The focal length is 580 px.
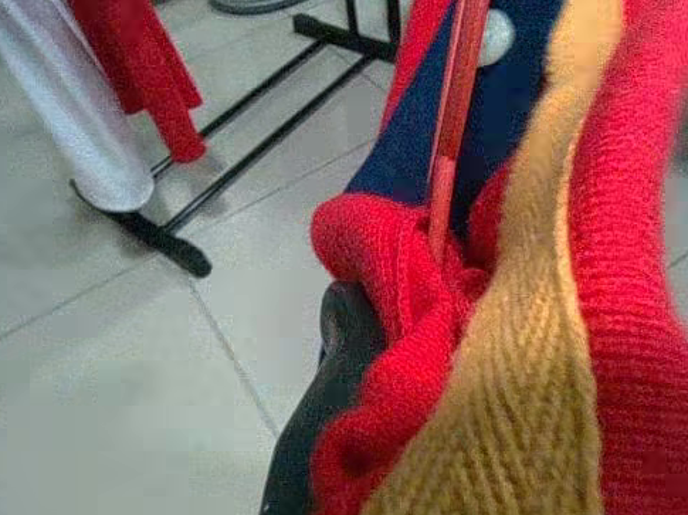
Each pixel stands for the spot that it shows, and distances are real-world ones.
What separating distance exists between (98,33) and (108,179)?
19.4 centimetres

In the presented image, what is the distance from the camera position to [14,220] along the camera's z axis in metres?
1.092

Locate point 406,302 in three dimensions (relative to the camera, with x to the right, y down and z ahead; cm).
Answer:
(0.7, 0.5, 6.4)

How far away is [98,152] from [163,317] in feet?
0.898

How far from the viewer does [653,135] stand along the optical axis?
5.5 cm

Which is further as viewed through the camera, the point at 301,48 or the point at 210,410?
the point at 301,48

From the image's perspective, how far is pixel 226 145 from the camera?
3.715ft

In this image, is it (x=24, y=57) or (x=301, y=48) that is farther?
(x=301, y=48)

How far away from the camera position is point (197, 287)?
0.945m

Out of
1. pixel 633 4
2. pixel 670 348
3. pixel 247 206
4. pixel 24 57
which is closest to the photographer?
pixel 670 348

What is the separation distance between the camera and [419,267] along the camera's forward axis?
68 mm

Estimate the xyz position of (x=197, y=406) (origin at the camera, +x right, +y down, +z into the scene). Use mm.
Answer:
(-207, 212, 830)

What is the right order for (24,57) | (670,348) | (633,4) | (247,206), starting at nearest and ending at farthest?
(670,348) < (633,4) < (24,57) < (247,206)

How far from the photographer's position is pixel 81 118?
748mm

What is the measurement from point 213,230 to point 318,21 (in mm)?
580

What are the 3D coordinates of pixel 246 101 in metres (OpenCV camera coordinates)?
(-0.200, -0.318, 1.183)

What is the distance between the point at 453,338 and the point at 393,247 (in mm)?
15

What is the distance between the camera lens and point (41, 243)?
104.8 cm

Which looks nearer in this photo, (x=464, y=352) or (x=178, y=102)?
(x=464, y=352)

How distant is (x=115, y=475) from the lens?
0.791 m

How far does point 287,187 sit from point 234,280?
8.03 inches

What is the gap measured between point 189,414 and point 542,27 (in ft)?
2.709

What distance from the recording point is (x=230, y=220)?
101.7 centimetres
